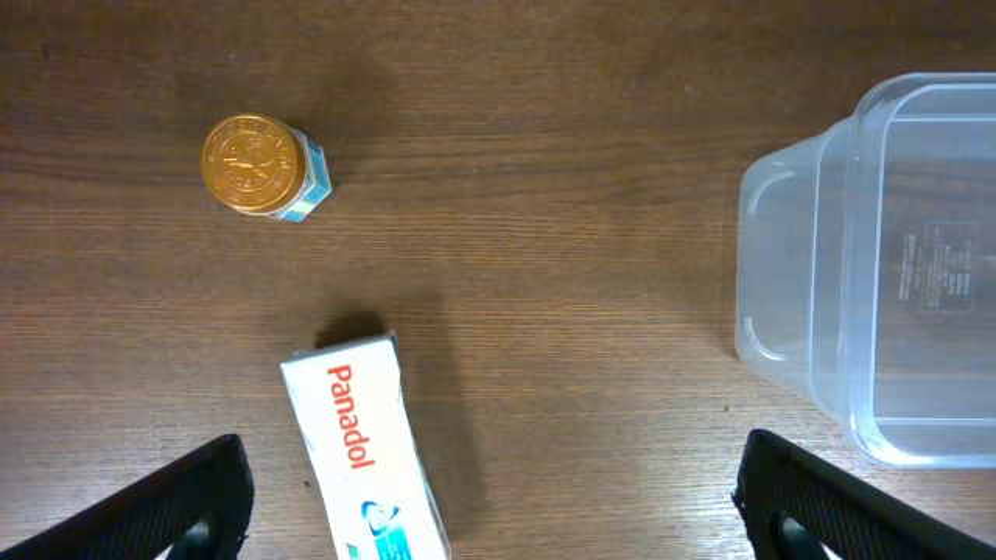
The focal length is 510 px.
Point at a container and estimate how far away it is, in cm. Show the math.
Location: (866, 273)
Opposite edges: (866, 95), (866, 451)
Apparent size = 451 - 95 = 356 px
Actual size ≈ 12.1 cm
Depth = focal length · actual size / apparent size = 510 · 12.1 / 356 = 17.3 cm
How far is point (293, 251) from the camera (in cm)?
25.3
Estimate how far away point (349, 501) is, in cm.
22.8
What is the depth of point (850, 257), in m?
0.170
